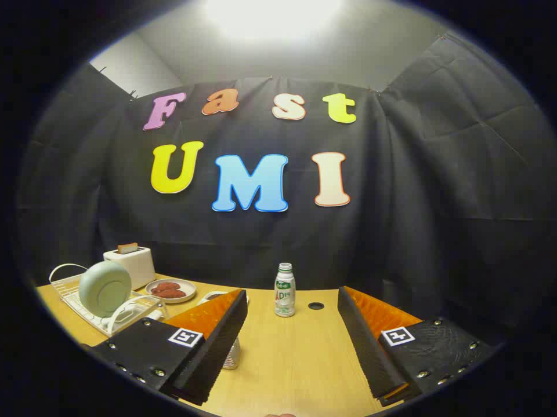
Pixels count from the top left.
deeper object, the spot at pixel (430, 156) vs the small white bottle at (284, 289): The spot at pixel (430, 156).
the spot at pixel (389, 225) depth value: 30.4 inches.
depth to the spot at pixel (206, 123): 35.3 inches.
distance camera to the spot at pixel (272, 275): 32.1 inches.
